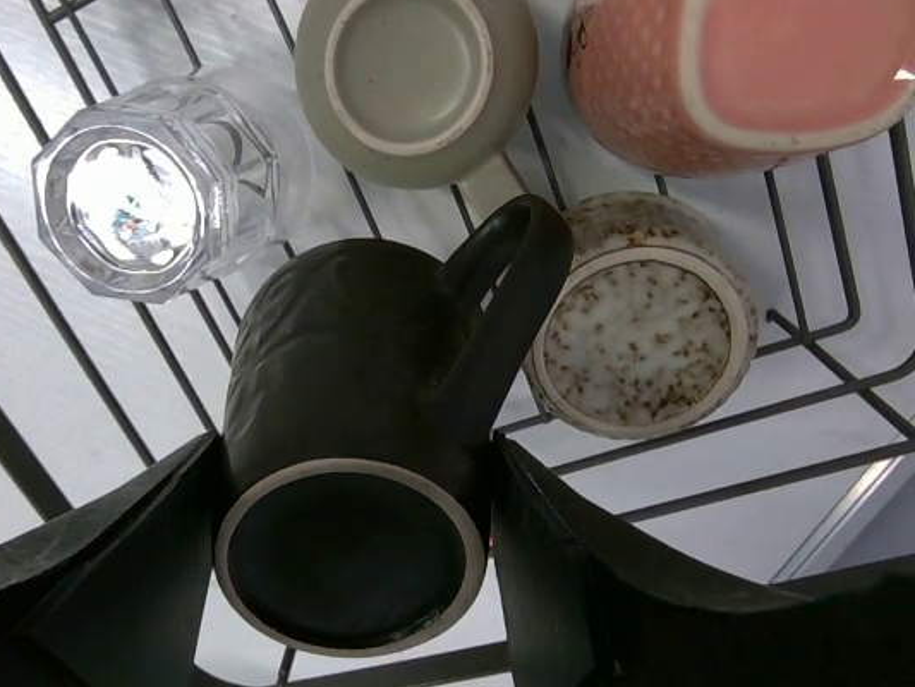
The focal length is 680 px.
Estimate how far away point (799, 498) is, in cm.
27.4
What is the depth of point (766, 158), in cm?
12.6
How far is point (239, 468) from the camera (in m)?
0.121
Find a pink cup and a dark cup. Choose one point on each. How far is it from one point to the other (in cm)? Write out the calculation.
Pink cup: pixel (715, 66), depth ≈ 11.7 cm
Dark cup: pixel (375, 371), depth ≈ 12.8 cm
Gap in the image plane ≈ 8.0 cm
Depth gap = 12.8 - 11.7 = 1.1 cm
Distance = √(gap in the image plane² + depth gap²) = √(8.0² + 1.1²) = 8.1 cm
